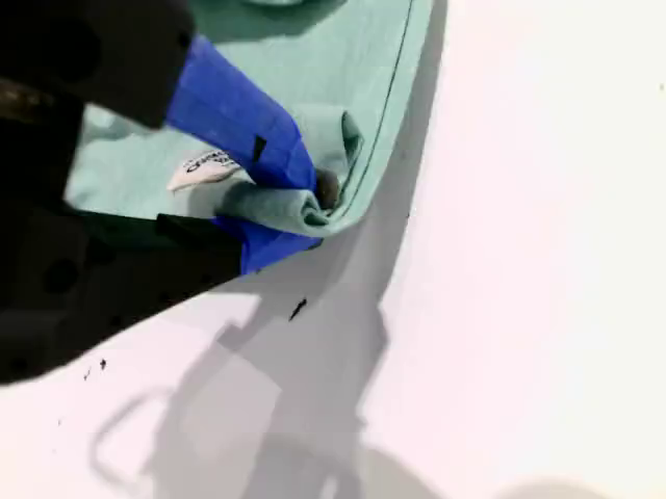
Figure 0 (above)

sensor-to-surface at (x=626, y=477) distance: 89 millimeters
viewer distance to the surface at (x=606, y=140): 108 millimeters
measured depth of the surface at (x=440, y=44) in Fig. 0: 133 millimeters
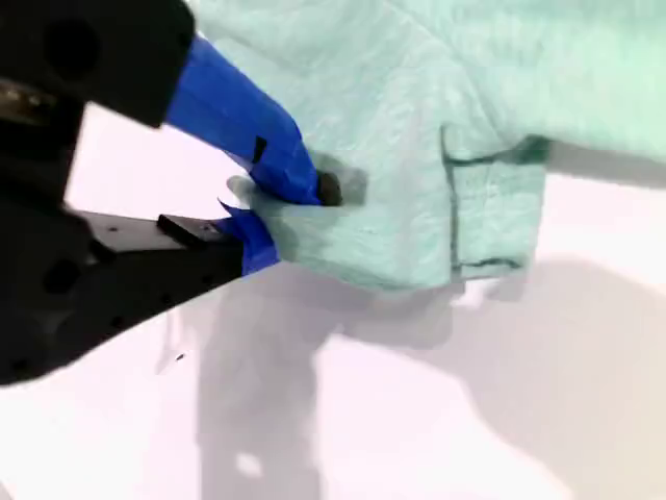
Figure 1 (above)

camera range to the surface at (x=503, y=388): 91 millimeters
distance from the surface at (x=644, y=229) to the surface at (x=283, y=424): 101 millimeters
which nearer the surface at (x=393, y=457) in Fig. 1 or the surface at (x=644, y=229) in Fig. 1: The surface at (x=644, y=229) in Fig. 1
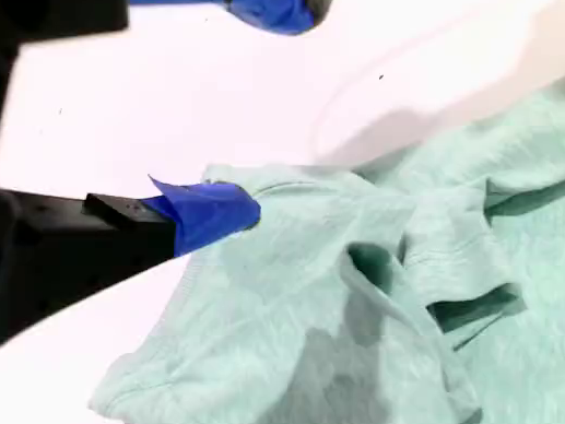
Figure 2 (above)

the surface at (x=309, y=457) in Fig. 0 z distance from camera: 114 millimeters
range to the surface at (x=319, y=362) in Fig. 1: 117 millimeters
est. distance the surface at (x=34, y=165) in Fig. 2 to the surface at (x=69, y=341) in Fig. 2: 154 millimeters
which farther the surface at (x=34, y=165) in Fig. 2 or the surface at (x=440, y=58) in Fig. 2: The surface at (x=34, y=165) in Fig. 2
